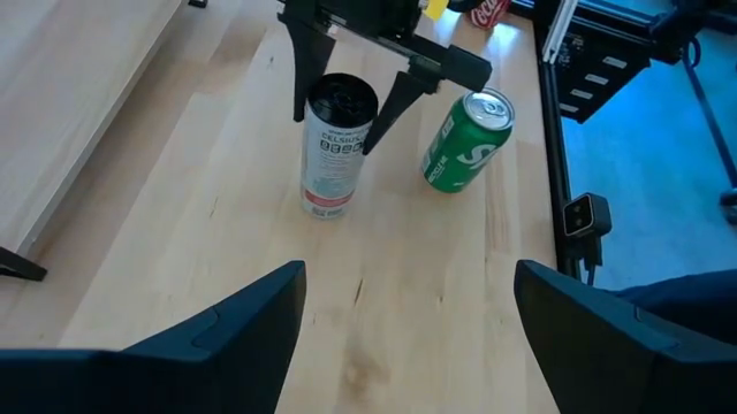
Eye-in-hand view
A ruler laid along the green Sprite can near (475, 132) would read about 12.6 centimetres.
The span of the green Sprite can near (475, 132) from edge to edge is 5.9 centimetres.
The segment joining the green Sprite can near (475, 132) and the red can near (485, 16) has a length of 36.5 centimetres.
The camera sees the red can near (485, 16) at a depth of 61.2 centimetres.
